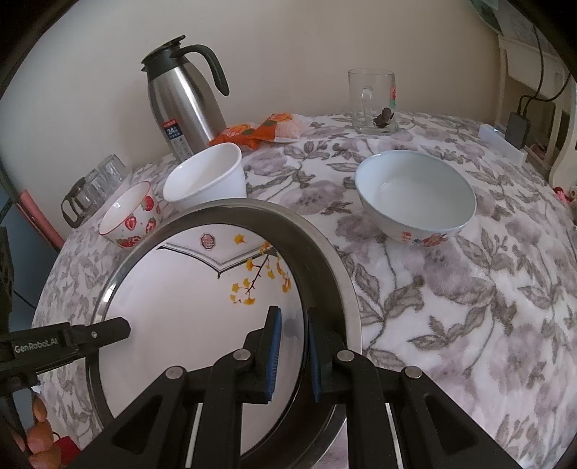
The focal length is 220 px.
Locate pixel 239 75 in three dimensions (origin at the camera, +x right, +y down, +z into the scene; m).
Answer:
(-0.118, -0.405, 0.370)

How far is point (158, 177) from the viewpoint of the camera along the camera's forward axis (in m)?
0.428

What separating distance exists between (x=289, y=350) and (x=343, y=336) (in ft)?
0.106

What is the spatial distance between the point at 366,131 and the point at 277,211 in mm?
283

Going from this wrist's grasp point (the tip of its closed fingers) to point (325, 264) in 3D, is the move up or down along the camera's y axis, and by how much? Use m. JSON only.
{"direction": "up", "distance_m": 0.031}

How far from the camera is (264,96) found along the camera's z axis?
415mm

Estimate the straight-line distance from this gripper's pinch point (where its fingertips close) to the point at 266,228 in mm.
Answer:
64

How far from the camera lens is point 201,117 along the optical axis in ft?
1.067

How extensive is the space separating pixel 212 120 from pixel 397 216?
36.6 cm

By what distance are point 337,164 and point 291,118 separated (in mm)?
141

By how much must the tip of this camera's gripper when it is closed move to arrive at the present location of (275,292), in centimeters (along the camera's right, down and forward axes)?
(-1.2, -1.2, 1.1)

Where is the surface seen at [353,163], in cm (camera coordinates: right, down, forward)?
(8.5, -12.5, 28.0)

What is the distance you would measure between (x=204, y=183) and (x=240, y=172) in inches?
3.76

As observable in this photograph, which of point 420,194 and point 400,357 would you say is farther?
point 420,194

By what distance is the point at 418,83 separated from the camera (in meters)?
0.335

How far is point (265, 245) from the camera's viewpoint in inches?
6.02

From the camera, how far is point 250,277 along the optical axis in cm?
15.6

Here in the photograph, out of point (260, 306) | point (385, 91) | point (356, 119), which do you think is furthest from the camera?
point (356, 119)

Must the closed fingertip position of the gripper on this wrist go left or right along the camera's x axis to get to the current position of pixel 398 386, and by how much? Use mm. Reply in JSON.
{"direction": "right", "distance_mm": 37}

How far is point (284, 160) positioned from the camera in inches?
12.55

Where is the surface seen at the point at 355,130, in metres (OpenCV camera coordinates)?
(0.114, -0.222, 0.343)

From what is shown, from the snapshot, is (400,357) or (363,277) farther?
(363,277)

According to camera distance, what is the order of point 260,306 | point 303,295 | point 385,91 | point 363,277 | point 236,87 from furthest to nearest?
point 236,87, point 385,91, point 363,277, point 260,306, point 303,295

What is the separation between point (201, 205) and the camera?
189mm

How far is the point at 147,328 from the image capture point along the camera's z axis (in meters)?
0.163

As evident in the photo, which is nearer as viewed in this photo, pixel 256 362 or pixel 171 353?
pixel 256 362

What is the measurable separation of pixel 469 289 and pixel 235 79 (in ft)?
1.853
